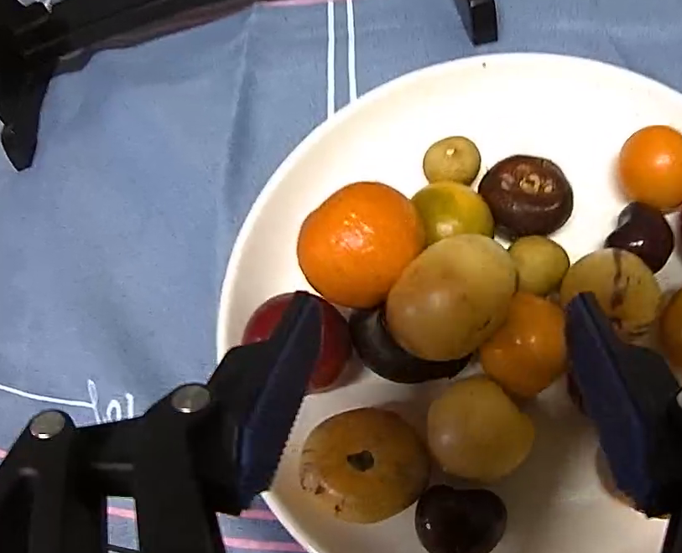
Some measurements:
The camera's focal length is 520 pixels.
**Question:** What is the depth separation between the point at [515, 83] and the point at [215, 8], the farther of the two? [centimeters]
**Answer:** 10.5 centimetres

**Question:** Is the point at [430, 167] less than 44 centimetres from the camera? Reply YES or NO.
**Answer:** YES

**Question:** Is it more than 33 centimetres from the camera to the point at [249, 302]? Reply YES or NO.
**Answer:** NO

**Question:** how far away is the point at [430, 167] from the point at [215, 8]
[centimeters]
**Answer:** 22.6 centimetres

